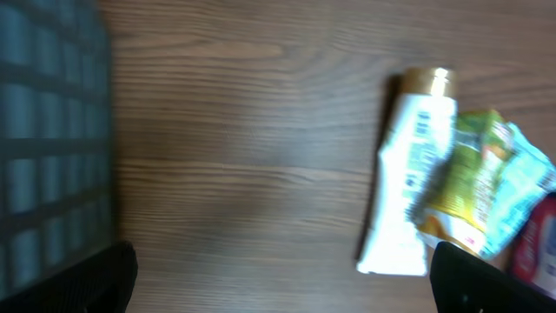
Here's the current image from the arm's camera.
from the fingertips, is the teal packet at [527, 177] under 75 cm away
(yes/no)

Yes.

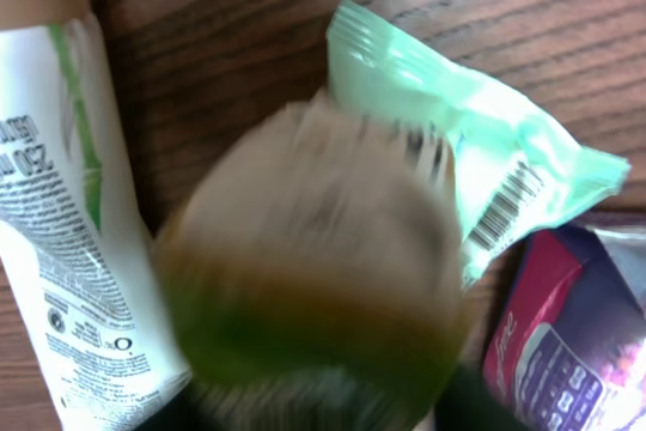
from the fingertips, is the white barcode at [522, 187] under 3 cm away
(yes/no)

No.

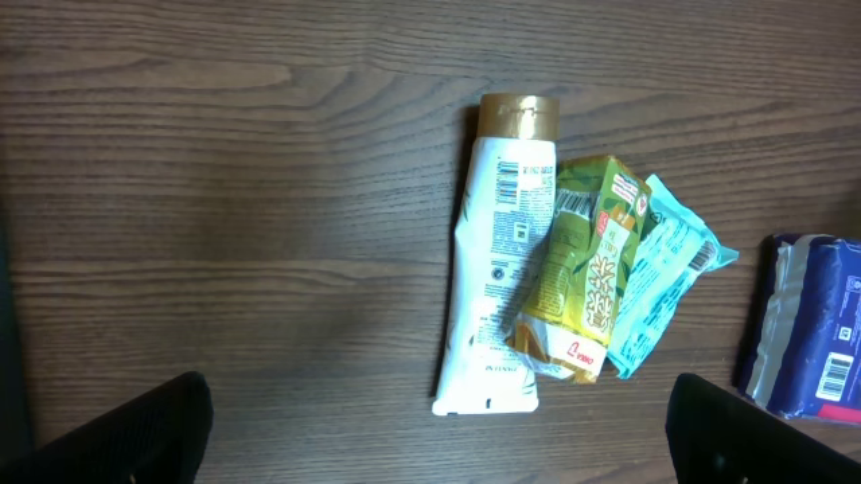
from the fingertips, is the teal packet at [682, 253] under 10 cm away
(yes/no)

No.

